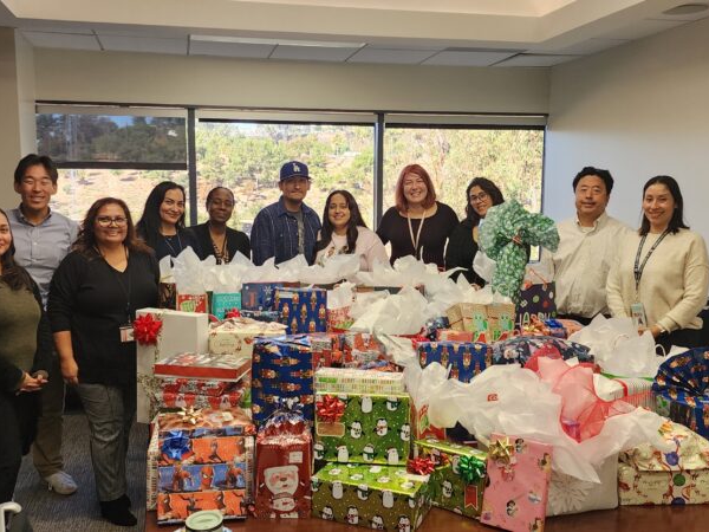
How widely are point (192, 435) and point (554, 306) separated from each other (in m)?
1.61

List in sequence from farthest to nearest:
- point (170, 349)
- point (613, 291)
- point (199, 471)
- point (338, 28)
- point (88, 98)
point (88, 98) → point (338, 28) → point (613, 291) → point (170, 349) → point (199, 471)

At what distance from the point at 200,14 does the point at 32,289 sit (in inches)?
94.6

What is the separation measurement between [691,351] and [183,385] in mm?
1407

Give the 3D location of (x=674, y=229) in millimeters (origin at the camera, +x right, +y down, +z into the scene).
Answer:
(1480, -167, 3182)

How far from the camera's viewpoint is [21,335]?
266cm

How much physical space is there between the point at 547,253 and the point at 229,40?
2.83 m

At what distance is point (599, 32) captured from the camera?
466 cm

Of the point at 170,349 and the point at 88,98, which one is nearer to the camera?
the point at 170,349

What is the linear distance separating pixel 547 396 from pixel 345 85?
483 centimetres

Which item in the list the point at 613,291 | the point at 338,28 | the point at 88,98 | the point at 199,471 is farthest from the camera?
the point at 88,98

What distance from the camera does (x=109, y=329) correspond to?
9.16 ft

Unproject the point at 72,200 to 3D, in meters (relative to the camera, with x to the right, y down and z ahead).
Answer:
(-2.36, -0.55, 5.75)

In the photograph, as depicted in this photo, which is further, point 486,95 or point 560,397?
point 486,95

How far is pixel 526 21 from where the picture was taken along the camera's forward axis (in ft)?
16.0

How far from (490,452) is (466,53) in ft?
14.6

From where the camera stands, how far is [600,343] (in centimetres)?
220

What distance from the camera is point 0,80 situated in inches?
186

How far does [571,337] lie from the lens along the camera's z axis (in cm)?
229

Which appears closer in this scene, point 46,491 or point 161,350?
point 161,350

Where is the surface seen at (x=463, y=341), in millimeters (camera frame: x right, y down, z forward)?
(354, 243, 2229)

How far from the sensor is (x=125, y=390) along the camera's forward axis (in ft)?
9.64

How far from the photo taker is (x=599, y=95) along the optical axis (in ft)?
18.5
